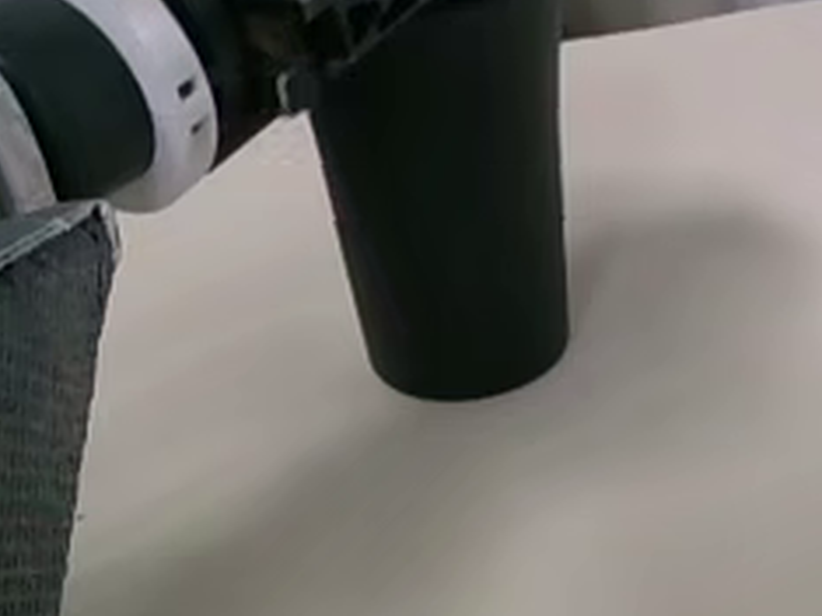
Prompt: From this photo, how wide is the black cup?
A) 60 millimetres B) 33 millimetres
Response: A

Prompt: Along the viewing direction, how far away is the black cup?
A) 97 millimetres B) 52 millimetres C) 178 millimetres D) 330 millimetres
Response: D

